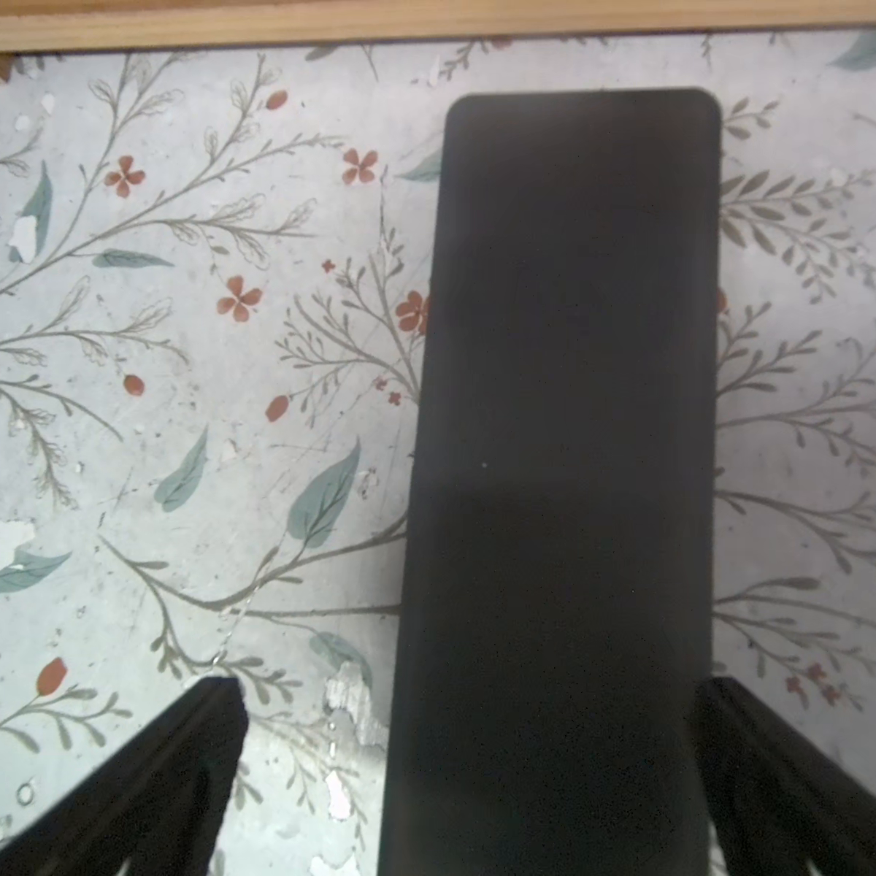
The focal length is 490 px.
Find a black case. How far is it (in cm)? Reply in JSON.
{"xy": [552, 664], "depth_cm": 11.8}
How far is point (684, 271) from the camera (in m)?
0.125
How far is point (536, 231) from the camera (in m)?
0.132
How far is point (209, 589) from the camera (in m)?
0.147
